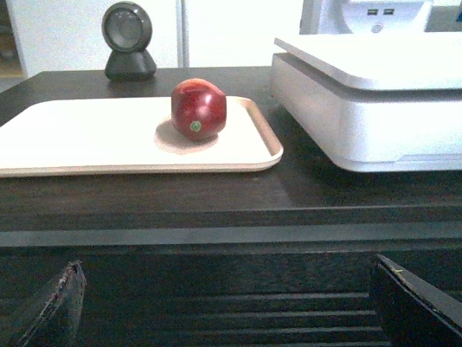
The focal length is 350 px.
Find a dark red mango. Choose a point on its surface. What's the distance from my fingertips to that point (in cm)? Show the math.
Where the fingertips would meet: at (224, 278), depth ≈ 10.0 cm
Dark red mango: at (199, 109), depth ≈ 35.0 cm
Forward = object depth - fingertip depth = 35.0 - 10.0 = 25.0 cm
Right of the fingertips ≈ -0.3 cm
Down from the fingertips ≈ -11.4 cm
Total distance = sqrt(forward^2 + right^2 + down^2) = sqrt(25.0^2 + (-0.3)^2 + (-11.4)^2) = 27.5 cm
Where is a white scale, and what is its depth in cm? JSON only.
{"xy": [366, 97], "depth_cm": 25.8}
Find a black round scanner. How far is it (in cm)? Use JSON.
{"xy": [131, 41], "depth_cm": 65.8}
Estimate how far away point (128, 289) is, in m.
0.29
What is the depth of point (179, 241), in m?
0.28
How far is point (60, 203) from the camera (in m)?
0.28
